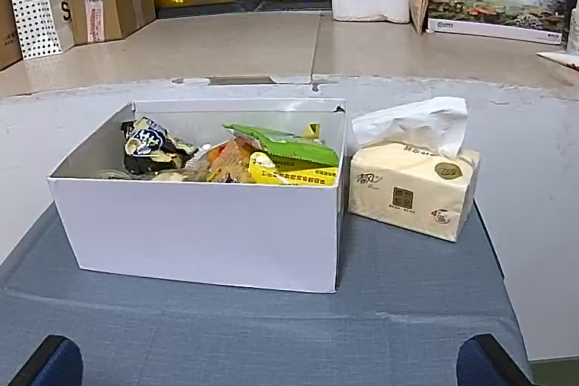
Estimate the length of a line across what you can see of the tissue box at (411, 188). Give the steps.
Real size ~ 9.1 cm
Edges: (406, 228), (417, 148)
Size in the image = sqrt((417 - 406)**2 + (228 - 148)**2) = 81 px
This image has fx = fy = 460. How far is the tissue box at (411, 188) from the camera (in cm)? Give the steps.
Depth = focal length * real size / size in the image = 460 * 9.1 / 81 = 51.7 cm
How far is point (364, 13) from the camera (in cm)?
86.2
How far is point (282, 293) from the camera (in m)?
0.436
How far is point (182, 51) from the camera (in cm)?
76.0
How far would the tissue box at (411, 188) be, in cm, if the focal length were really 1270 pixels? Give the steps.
Depth = focal length * real size / size in the image = 1270 * 9.1 / 81 = 142.7 cm
